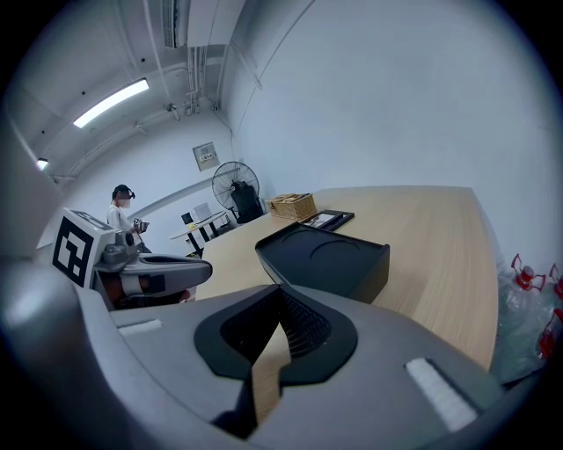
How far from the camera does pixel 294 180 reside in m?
1.449

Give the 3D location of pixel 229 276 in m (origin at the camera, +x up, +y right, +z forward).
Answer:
(-0.167, -0.157, 0.362)

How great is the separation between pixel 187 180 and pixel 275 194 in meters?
1.951

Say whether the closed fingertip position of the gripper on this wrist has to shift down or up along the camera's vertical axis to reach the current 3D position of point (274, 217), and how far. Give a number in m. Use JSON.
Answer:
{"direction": "up", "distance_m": 0.070}

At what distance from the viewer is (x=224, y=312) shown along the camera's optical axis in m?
0.057

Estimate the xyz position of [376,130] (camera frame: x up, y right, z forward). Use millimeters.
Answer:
(485, 510, 543)

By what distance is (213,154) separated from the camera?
2530mm

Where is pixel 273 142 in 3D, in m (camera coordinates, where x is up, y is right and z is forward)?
(0.926, -0.108, 1.450)

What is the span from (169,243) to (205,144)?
7.500 feet

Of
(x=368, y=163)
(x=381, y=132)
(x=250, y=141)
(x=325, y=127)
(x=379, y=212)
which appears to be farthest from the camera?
(x=250, y=141)

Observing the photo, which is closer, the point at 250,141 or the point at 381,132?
the point at 381,132

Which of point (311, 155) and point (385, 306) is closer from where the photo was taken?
point (385, 306)

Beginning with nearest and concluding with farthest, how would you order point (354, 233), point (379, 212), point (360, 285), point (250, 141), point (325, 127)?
point (360, 285)
point (354, 233)
point (379, 212)
point (325, 127)
point (250, 141)

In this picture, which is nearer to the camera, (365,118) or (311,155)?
(365,118)

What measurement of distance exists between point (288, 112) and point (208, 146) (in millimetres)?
2280

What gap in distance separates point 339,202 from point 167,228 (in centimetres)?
319.0

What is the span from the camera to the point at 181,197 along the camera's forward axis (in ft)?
7.776

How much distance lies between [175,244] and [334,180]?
317.7 centimetres

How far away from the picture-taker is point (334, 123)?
733 mm

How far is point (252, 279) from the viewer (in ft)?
1.054

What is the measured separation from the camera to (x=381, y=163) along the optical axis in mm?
613

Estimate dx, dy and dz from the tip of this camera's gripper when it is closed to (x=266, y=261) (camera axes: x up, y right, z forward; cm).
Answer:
(-2.8, -2.3, 14.6)

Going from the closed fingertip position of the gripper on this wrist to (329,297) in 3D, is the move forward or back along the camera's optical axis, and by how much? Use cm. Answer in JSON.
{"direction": "back", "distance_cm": 2.9}

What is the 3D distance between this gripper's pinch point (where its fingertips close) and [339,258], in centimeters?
12.7

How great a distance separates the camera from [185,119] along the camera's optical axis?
208.1cm

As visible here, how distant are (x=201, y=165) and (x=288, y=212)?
2.759 meters

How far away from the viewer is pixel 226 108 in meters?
2.180
